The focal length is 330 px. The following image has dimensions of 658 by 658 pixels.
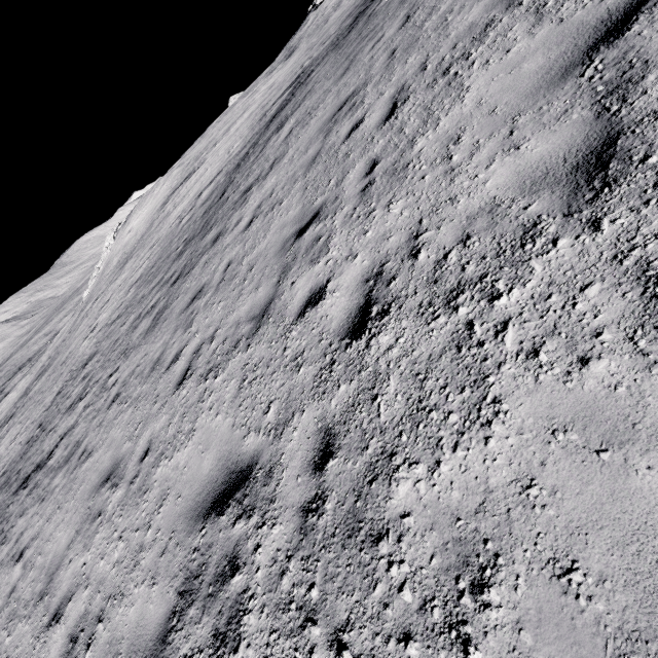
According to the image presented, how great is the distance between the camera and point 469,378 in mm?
2338

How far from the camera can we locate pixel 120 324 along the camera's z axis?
1398cm

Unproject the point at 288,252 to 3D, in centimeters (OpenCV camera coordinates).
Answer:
(-69, -131, 561)

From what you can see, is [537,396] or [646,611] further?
[537,396]

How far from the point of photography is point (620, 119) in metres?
2.51

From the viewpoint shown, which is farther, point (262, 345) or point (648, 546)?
point (262, 345)

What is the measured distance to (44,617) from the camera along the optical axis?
5051mm

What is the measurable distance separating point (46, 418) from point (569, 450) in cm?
1967

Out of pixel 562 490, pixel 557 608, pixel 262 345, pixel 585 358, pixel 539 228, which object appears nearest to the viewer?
pixel 557 608

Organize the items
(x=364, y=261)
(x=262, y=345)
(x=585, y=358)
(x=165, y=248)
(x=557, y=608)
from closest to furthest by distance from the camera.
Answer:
(x=557, y=608), (x=585, y=358), (x=364, y=261), (x=262, y=345), (x=165, y=248)

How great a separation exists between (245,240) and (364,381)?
19.2 ft

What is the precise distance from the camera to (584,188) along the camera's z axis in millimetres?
2441

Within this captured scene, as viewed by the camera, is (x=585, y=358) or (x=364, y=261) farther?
(x=364, y=261)

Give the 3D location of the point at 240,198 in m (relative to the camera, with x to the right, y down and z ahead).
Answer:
(-2.80, -4.10, 10.36)

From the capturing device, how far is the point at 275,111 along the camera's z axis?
1533 centimetres

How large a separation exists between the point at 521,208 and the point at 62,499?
10195mm

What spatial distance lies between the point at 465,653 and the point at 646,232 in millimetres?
2582

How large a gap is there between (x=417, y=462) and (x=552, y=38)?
4590mm

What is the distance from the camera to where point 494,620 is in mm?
1639

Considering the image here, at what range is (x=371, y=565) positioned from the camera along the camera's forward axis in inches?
85.2

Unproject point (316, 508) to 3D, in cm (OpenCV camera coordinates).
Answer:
(-10, 146, 268)

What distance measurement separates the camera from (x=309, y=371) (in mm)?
3609

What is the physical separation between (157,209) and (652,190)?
3453cm
